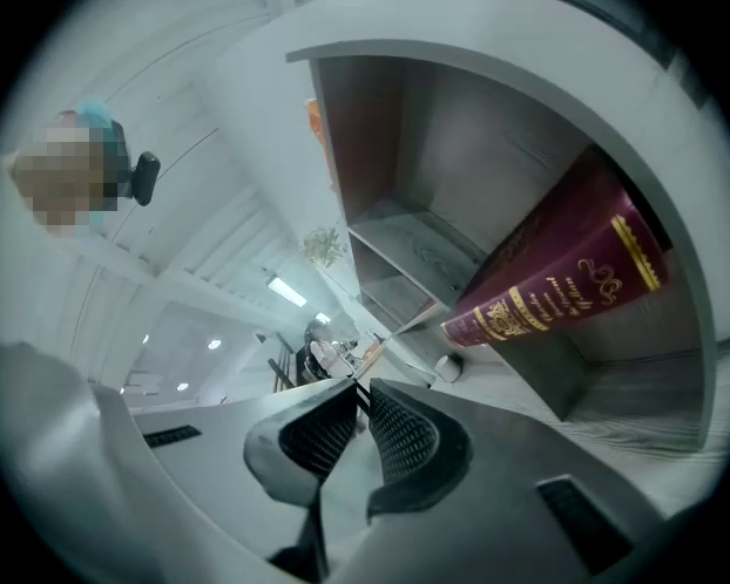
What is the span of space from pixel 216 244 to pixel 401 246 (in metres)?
2.130

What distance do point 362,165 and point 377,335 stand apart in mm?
1950

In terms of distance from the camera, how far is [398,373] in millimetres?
1387

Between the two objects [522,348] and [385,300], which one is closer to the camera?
[522,348]

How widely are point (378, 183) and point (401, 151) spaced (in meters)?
0.066

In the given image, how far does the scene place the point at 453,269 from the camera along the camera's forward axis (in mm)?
276

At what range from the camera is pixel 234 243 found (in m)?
1.733

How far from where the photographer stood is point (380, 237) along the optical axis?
29.9 centimetres

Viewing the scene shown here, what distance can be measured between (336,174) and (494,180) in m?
0.208

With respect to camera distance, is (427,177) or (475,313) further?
(427,177)

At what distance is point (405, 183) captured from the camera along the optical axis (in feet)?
0.965

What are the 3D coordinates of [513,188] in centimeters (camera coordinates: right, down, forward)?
(18.8, -13.2, 16.7)

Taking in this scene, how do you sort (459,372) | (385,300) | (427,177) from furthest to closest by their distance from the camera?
(459,372)
(385,300)
(427,177)

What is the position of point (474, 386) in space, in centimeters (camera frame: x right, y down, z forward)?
(40.1, 34.4, 54.2)

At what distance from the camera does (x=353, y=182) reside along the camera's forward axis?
23.9 centimetres

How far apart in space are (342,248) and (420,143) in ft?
1.774

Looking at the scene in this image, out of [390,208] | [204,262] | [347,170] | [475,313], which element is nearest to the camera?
[475,313]

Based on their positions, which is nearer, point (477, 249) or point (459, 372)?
point (477, 249)

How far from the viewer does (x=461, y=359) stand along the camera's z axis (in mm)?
763

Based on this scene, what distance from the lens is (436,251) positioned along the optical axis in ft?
0.943

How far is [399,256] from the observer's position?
286 mm

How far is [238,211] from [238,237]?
34.2 centimetres

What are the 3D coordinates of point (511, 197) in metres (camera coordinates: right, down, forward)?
(0.192, -0.125, 0.178)
